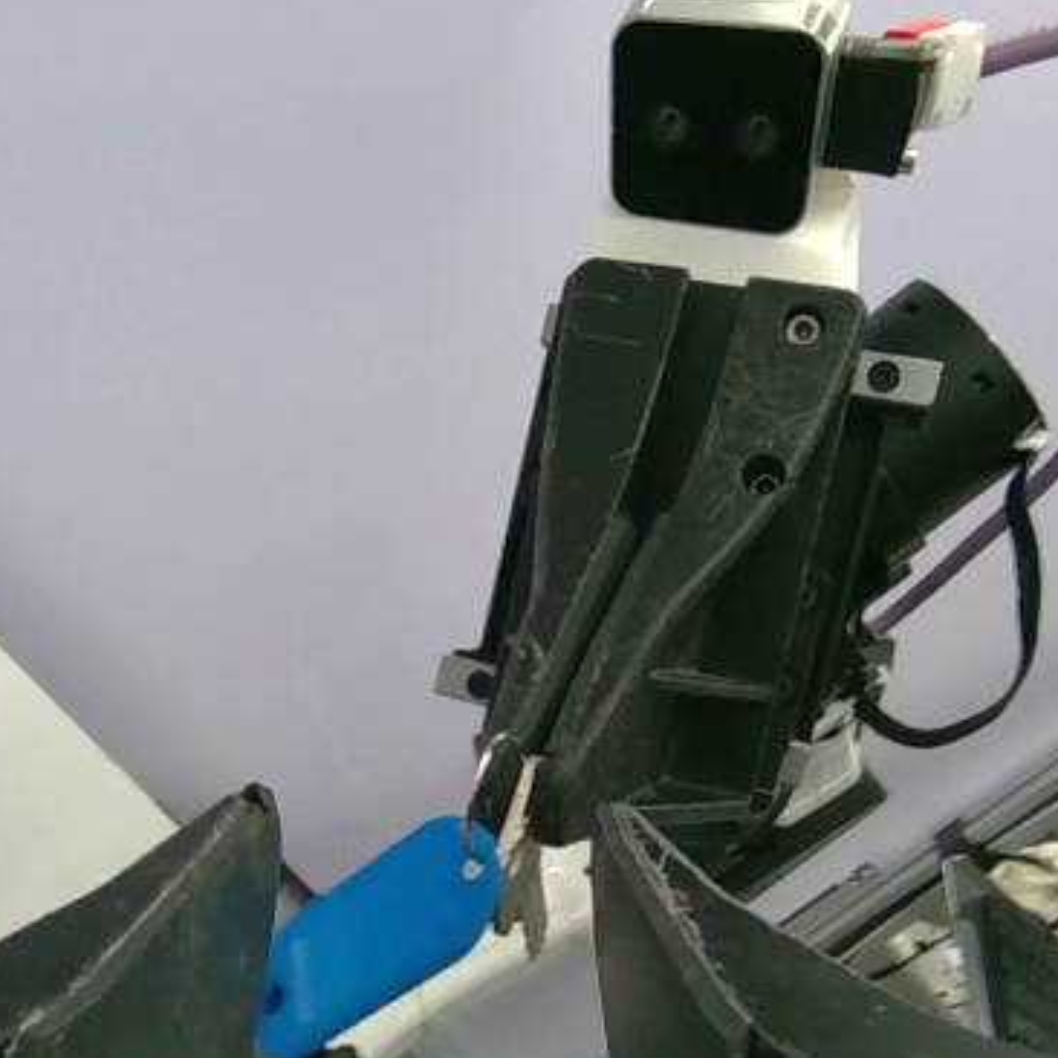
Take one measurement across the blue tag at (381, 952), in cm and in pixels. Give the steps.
Actual span ~ 1.7 cm
Endpoints: (339, 888), (406, 989)
Span in the image = sqrt((406 - 339)**2 + (989 - 888)**2) = 121 px
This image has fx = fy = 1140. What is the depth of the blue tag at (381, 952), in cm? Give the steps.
Distance from the camera = focal length * actual span / span in the image = 1140 * 1.7 / 121 = 16.0 cm
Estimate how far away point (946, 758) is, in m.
0.744
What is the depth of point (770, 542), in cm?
21.5
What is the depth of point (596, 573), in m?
0.187
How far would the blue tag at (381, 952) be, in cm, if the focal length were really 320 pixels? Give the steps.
Distance from the camera = focal length * actual span / span in the image = 320 * 1.7 / 121 = 4.5 cm
